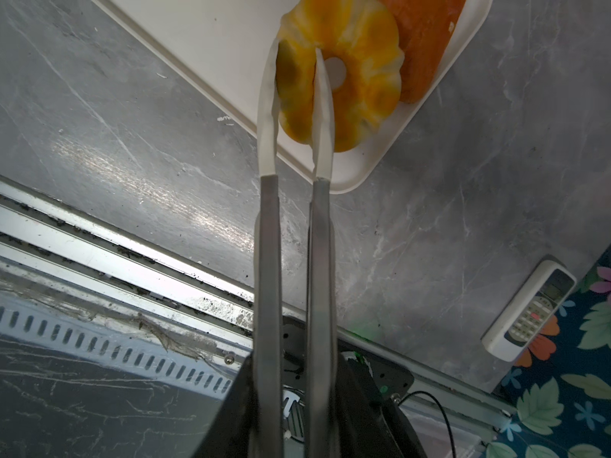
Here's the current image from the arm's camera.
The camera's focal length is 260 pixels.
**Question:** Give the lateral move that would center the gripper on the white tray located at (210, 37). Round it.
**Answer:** Left 0.06 m

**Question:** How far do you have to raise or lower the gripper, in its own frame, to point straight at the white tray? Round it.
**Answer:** Up 0.12 m

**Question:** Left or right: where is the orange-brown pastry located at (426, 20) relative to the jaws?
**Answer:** Right

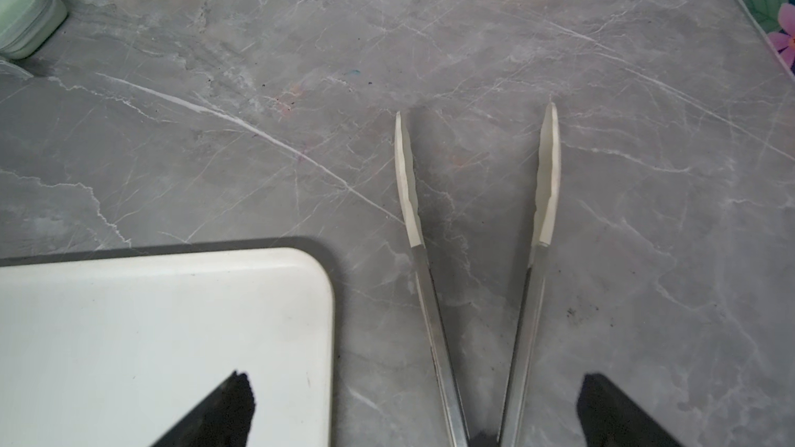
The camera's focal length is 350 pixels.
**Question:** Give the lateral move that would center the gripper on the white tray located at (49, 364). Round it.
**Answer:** Left 0.23 m

